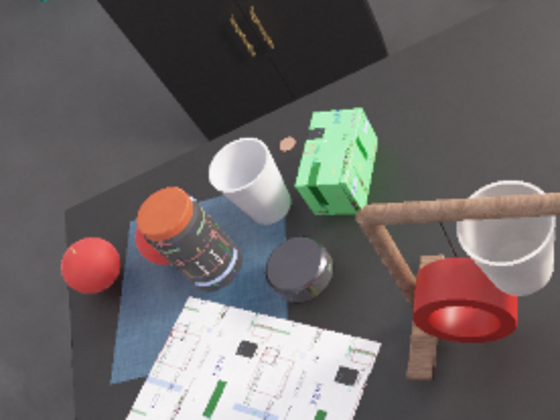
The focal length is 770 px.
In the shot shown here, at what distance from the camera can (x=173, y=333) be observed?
107.2 cm

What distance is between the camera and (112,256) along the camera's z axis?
1.137m

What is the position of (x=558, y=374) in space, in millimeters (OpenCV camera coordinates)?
(304, 180, 820)

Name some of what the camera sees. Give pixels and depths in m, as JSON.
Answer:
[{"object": "cup", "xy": [512, 244], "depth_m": 0.771}, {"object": "box", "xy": [337, 163], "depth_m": 1.019}]

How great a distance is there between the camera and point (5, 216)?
9.243 ft

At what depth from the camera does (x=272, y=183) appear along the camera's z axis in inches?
41.32

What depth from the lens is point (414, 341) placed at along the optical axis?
902 mm

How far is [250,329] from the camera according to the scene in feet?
3.357

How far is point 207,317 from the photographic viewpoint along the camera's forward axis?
3.487ft

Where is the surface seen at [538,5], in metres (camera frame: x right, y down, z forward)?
(0.390, -0.311, 1.126)

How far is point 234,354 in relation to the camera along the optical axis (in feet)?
3.324
